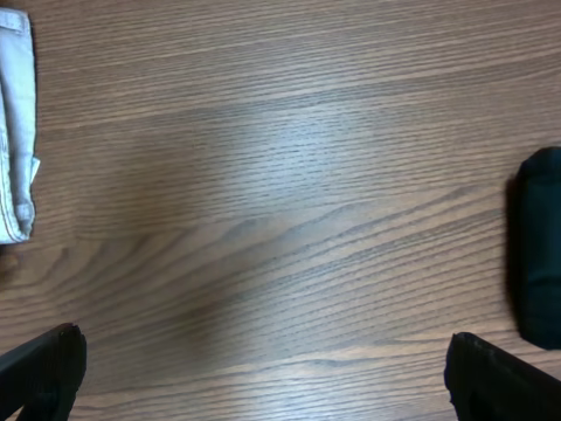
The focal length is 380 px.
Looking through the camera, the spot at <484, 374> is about 8.1 cm away.
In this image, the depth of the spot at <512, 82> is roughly 32.2 cm.
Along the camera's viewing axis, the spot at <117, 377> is 30.2 cm out.
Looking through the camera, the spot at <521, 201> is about 32.1 cm away.
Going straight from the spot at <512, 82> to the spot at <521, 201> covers 10.0 cm.
